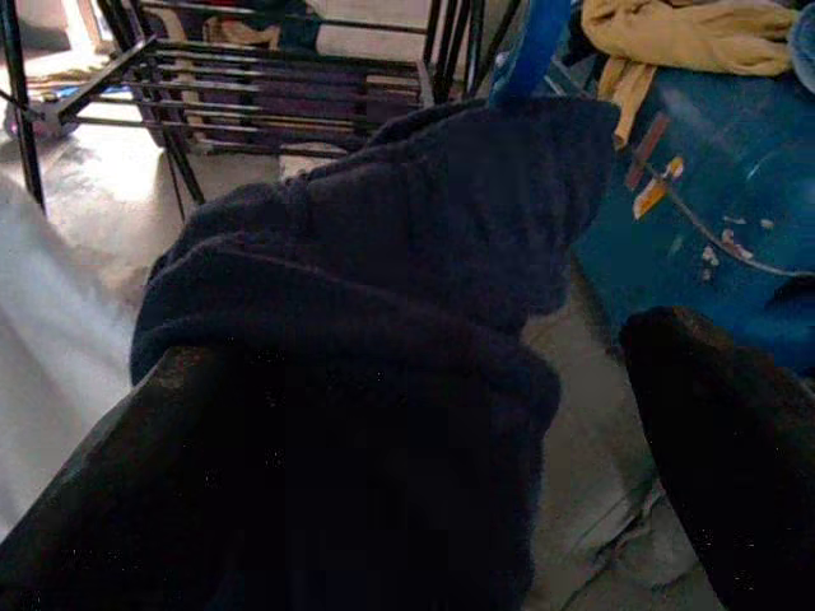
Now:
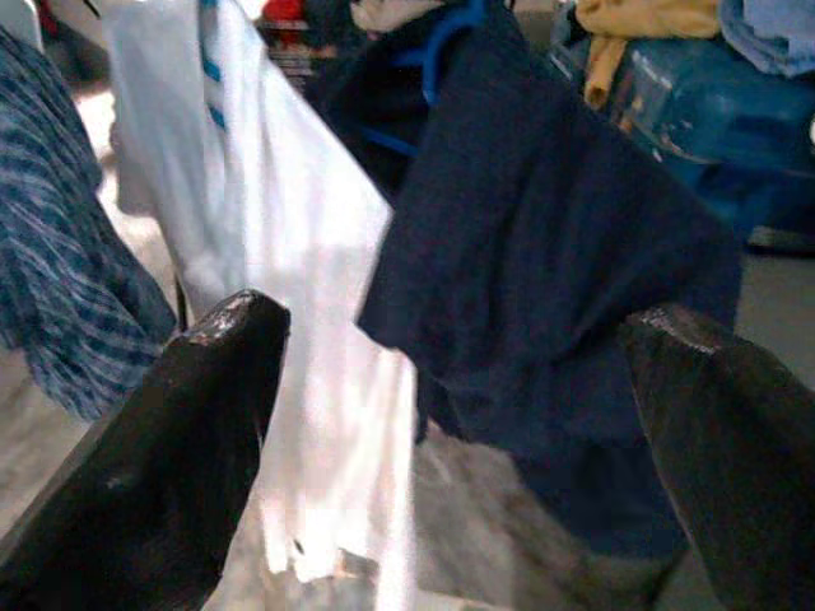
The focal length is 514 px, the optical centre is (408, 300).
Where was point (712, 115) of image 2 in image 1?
[801, 210]
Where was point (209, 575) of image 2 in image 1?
on the gripper
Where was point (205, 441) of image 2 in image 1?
on the gripper
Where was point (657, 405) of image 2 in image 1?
on the gripper
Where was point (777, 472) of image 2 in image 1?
on the gripper
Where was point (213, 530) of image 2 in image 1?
on the gripper
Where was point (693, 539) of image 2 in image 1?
on the gripper
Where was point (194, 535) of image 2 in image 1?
on the gripper
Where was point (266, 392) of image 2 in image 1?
on the gripper
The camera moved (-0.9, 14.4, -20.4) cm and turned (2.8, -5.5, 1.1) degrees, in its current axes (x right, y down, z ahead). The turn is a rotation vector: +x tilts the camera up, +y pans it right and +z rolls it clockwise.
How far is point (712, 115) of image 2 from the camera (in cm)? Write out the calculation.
In image 1: (801, 210)
Lens distortion: small
Without the rotation = (801, 210) rotated by (-2.8, 5.5, -1.1) degrees = (880, 221)
Parallax in x = 880 − 712 = 168 px
Pixels from centre = 880 − 408 = 472 px
Depth = (focal length × move right − pixels from centre × move ahead) ÷ parallax = (514 × (-0.9) − 472 × (-20.4)) ÷ 168 = (-462.6 − (-9628.8)) ÷ 168 = 9166.2 ÷ 168 = 54.6 cm
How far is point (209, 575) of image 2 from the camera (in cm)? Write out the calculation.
In image 1: it moves with the camera, so can't triangulate
Depth by eye ≈ 7.0 cm
